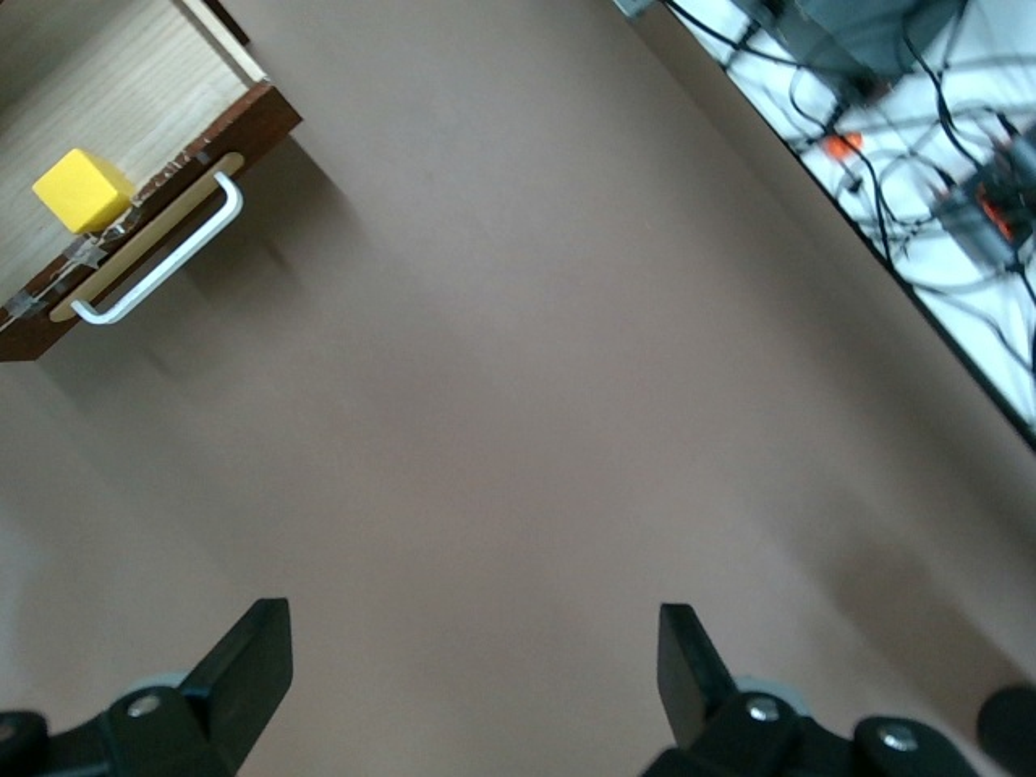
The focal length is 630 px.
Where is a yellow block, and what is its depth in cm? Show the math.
Location: (84, 186)
Edge pixels: (58, 162), (114, 221)
Apparent span = sqrt((114 - 58)^2 + (221 - 162)^2) = 81 px
Physical span ≈ 6.0 cm
Depth = focal length * physical span / apparent span = 630 * 6.0 / 81 = 46.7 cm
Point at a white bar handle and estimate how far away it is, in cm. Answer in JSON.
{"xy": [220, 219], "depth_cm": 50.9}
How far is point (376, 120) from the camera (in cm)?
65.0
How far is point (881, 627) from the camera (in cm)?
65.7
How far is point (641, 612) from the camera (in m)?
0.659
